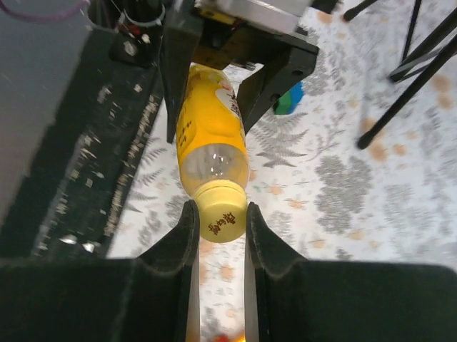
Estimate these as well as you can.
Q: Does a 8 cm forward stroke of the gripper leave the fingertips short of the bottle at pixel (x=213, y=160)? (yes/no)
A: no
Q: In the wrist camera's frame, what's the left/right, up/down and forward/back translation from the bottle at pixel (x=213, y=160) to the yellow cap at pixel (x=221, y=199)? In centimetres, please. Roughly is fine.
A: right: 1 cm, down: 2 cm, back: 3 cm
